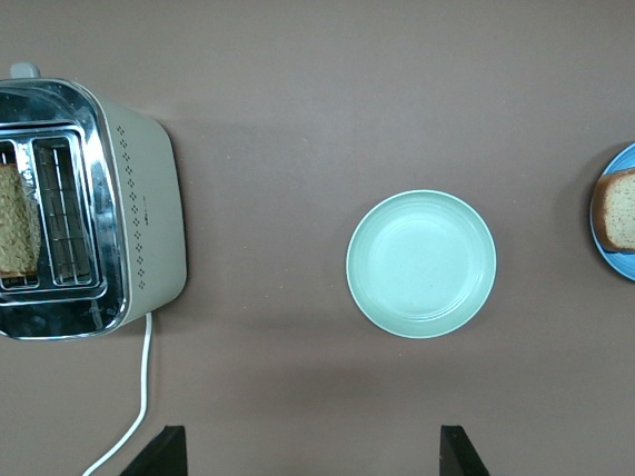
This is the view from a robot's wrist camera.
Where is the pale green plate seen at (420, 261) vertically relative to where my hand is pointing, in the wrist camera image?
Roughly 3.8 centimetres up.
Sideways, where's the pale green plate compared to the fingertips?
Something like 11.8 centimetres to the right.
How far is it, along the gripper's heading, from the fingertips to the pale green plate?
Still 43.1 centimetres.
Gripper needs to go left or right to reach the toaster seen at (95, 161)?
I'm going with left.
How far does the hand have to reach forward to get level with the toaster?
Around 25.3 centimetres forward.
